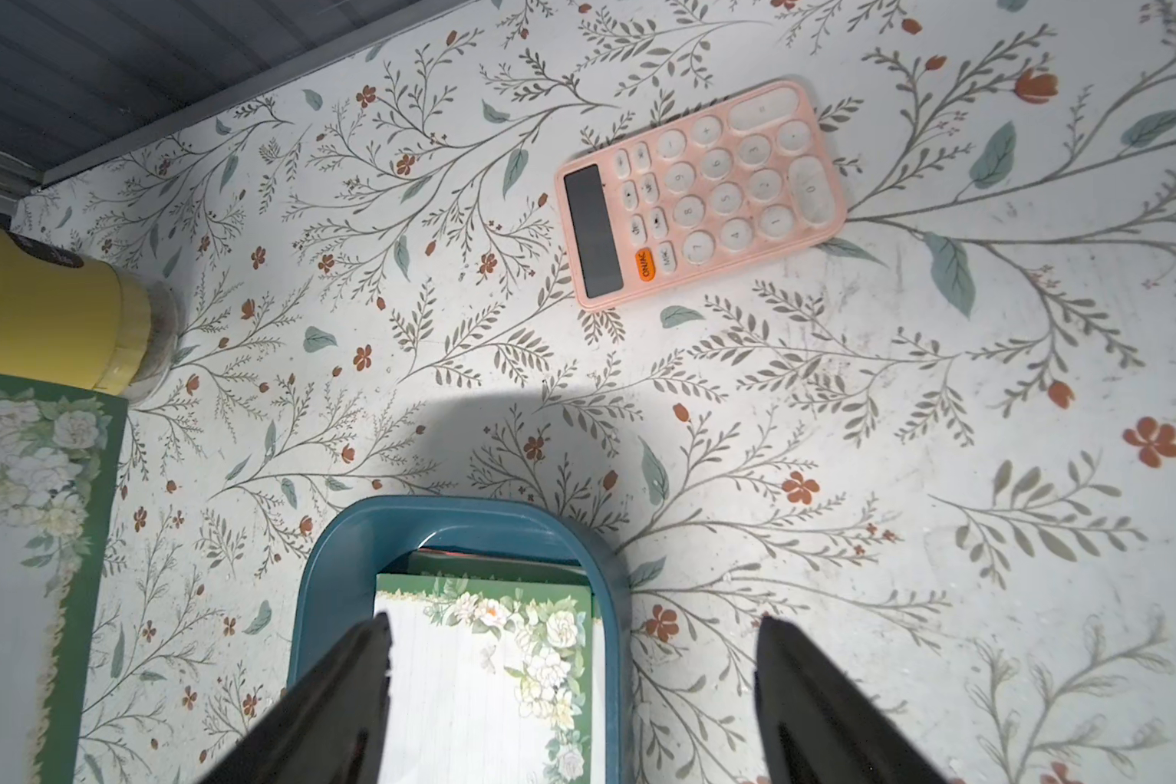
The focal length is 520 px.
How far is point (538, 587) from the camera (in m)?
0.266
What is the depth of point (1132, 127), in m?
0.221
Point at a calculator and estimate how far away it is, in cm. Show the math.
Location: (716, 193)
Edges: (566, 242), (827, 151)
Span in pixels = sqrt((827 - 566)^2 + (242 - 151)^2) = 276 px
True span ≈ 14.1 cm
Depth = focal length * true span / span in pixels = 520 * 14.1 / 276 = 26.6 cm
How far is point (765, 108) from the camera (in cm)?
27.1
